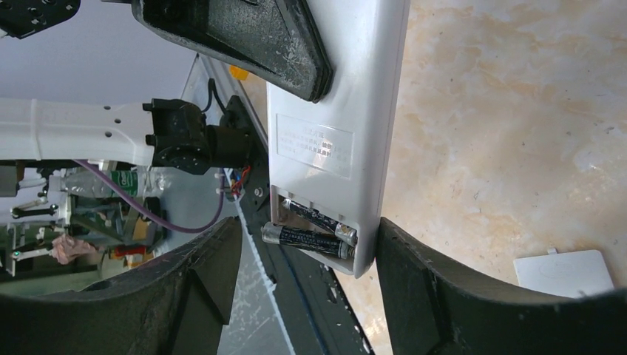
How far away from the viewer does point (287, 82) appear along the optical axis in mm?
109

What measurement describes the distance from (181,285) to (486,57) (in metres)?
0.26

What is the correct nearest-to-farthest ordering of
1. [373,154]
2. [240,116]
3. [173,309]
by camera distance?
[173,309], [373,154], [240,116]

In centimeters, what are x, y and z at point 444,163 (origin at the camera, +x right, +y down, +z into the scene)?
(10.9, -1.4, 26.8)

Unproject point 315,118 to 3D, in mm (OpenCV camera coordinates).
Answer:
(1, -22, 118)

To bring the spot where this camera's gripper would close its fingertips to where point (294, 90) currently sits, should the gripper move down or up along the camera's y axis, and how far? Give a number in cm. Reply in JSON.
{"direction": "up", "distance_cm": 5.1}

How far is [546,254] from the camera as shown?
210 millimetres

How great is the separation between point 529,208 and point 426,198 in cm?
7.8

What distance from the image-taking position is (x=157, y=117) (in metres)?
0.39

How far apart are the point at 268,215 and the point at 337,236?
12.88 inches

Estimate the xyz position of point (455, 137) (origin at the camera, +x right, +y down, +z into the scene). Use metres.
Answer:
(0.116, -0.035, 0.261)

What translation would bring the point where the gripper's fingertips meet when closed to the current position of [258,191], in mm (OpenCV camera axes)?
(-76, -4, 315)

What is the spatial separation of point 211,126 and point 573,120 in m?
0.40

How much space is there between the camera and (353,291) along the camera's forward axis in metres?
0.34

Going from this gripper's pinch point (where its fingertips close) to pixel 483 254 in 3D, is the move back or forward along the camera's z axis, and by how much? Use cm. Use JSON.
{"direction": "forward", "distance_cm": 9.4}

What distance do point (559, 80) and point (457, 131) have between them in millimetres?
73

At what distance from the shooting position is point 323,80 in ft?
0.34

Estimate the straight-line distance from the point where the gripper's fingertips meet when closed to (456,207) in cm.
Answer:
16.3

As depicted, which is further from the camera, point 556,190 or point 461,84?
point 461,84

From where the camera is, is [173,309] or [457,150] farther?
[457,150]

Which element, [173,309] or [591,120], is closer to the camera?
[173,309]

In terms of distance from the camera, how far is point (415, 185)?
0.943 ft

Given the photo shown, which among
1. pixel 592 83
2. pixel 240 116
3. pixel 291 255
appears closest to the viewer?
pixel 592 83

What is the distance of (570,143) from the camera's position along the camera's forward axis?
20.4cm

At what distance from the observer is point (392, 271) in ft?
0.38

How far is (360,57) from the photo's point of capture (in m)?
0.10

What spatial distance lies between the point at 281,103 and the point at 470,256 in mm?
205
